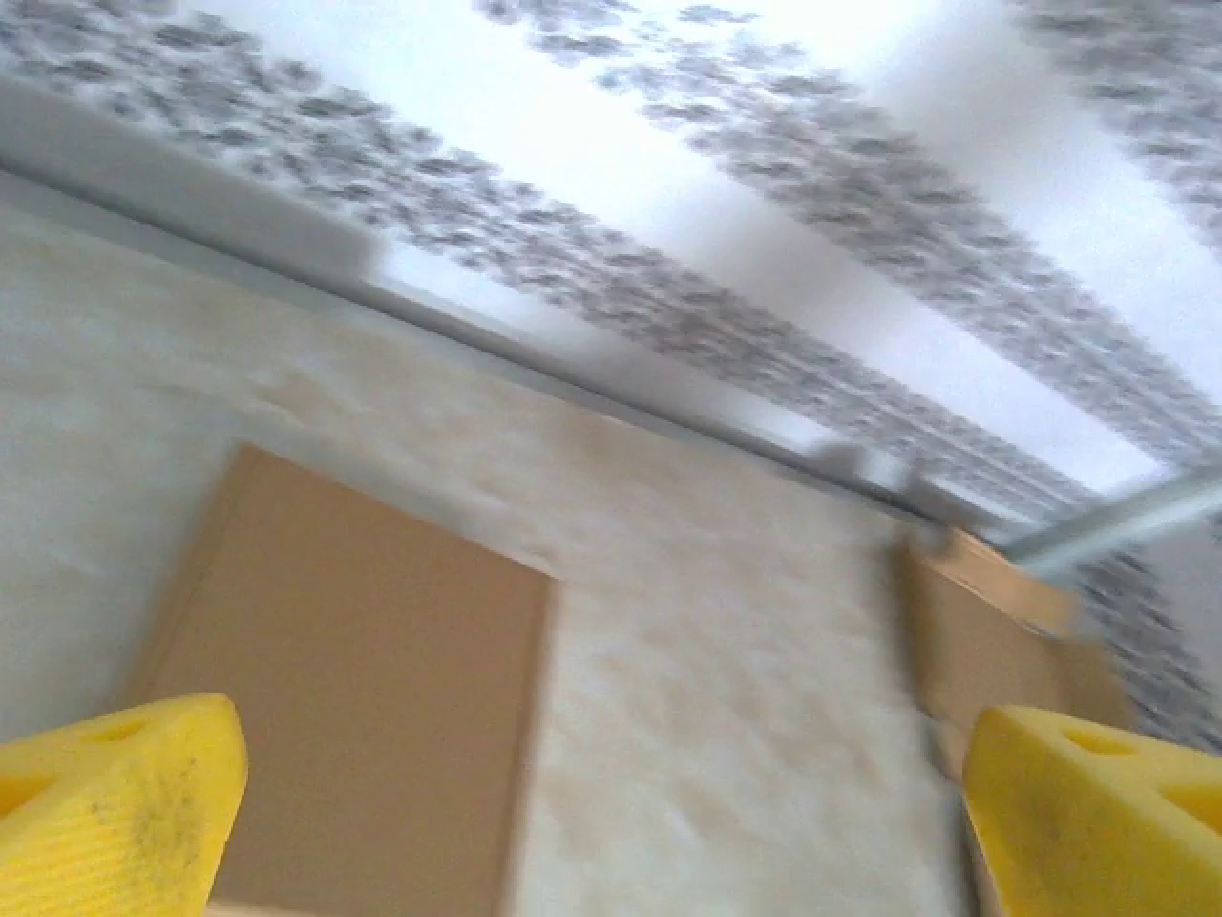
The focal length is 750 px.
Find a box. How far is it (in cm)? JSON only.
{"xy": [346, 690], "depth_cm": 27.2}
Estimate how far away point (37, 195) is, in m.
0.341
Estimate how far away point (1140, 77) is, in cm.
36.8
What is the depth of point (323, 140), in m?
0.359
